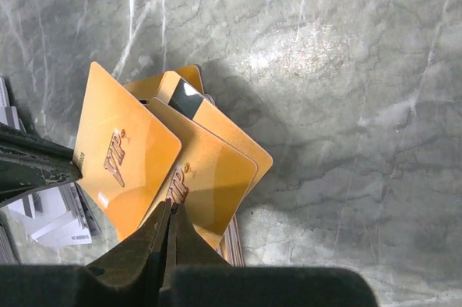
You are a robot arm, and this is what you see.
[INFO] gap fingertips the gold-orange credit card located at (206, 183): 2.3cm
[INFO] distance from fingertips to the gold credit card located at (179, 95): 5.0cm
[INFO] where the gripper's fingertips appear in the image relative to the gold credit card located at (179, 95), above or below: below
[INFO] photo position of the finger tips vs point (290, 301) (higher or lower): higher
